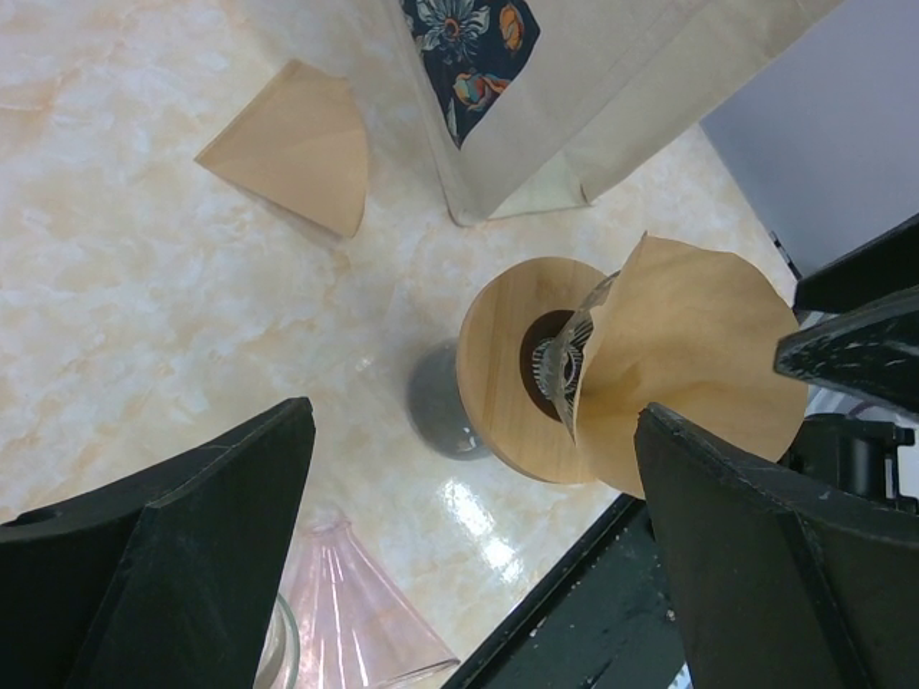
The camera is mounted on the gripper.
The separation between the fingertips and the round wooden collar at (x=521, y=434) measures 5.1 inches.
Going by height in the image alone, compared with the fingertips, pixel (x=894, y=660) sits lower.
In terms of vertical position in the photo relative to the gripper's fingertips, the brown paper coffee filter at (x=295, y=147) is further up.
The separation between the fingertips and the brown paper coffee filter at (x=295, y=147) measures 12.0 inches.
